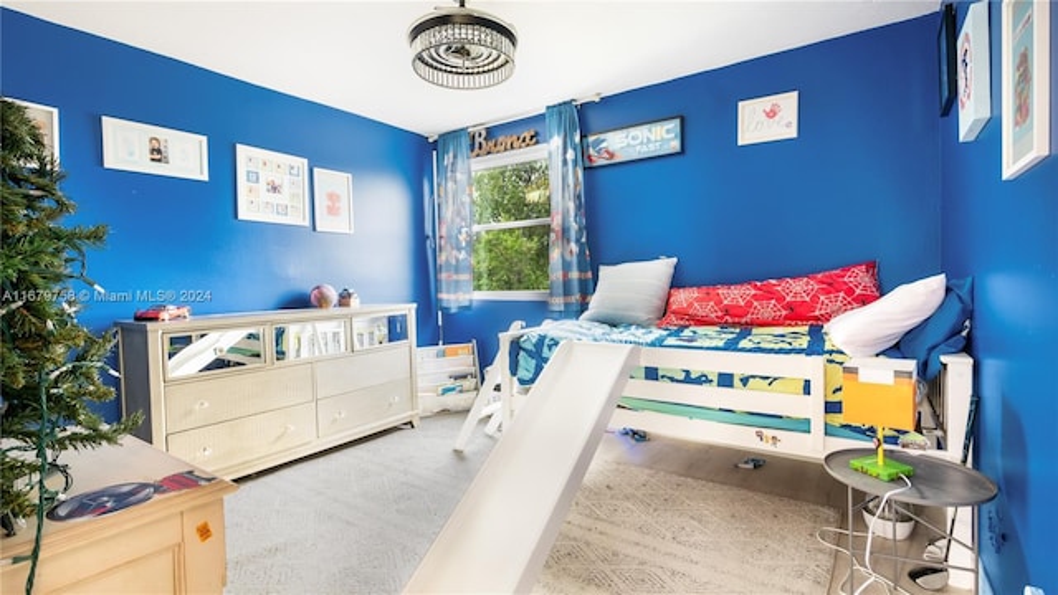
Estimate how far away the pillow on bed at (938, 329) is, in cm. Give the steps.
Edge pixels: (972, 278), (906, 358)
True size ≈ 36.5 cm
Size in the image = √((972 − 906)² + (358 − 278)²) = 104 px
Focal length ≈ 500 px
Depth = focal length × true size / size in the image = 500 × 36.5 / 104 = 175.5 cm
